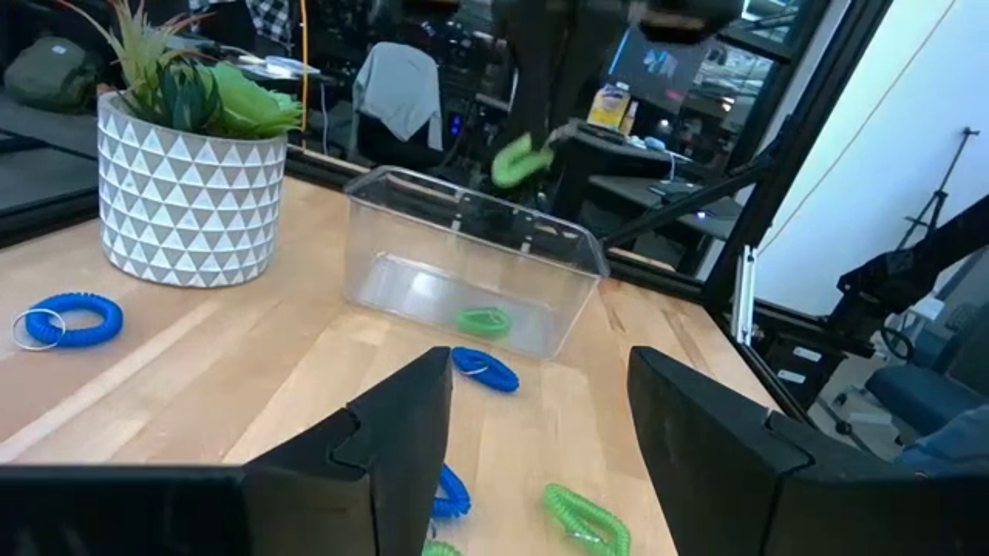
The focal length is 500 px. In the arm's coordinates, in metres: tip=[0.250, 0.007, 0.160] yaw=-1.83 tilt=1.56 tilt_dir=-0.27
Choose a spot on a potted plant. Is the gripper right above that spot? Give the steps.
Potted plant: at (190, 147)
Spot straight below the gripper: below the picture
Gap right in the picture ≈ -0.226 m
Gap up in the picture ≈ 0.269 m
Picture right, in the arm's axes = (cos(yaw), sin(yaw)) = (cos(-1.83), sin(-1.83)) = (-0.256, -0.967)
Picture up, in the arm's axes = (-sin(yaw), cos(yaw)) = (0.967, -0.256)
Move = gap right × picture right + gap up × picture up = -0.226 × (-0.256, -0.967) + 0.269 × (0.967, -0.256) = (0.318, 0.150) m
Target = tip + move = (0.250, 0.007) + (0.318, 0.150) = (0.568, 0.157) m
Length of the move = √(0.318² + 0.150²) = 0.352 m
Lined up (within 0.02 m)? 0.352 ≥ 0.02, so no
